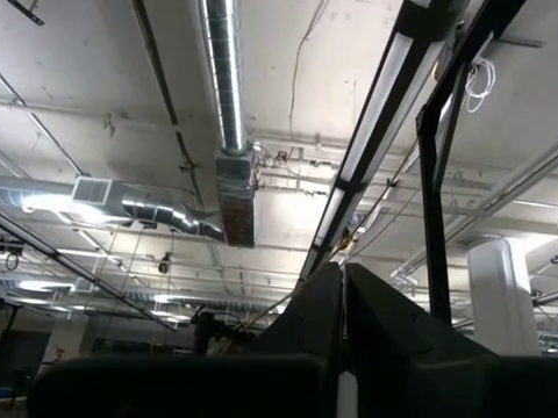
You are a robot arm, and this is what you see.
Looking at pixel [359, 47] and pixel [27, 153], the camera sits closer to pixel [359, 47].
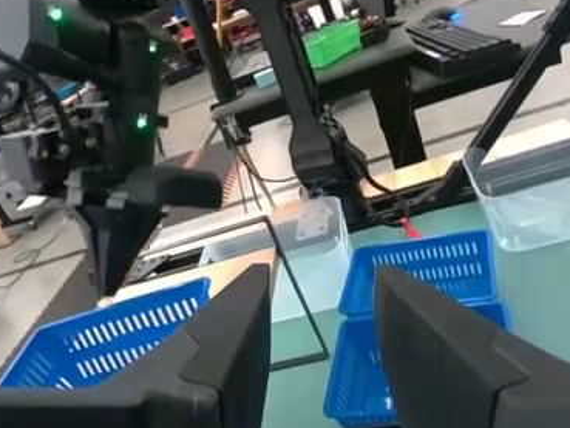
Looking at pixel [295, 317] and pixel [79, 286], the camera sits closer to pixel [295, 317].
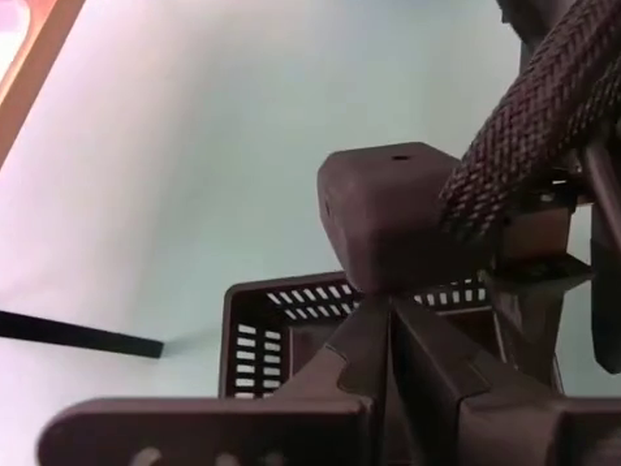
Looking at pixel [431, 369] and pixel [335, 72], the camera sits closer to pixel [431, 369].
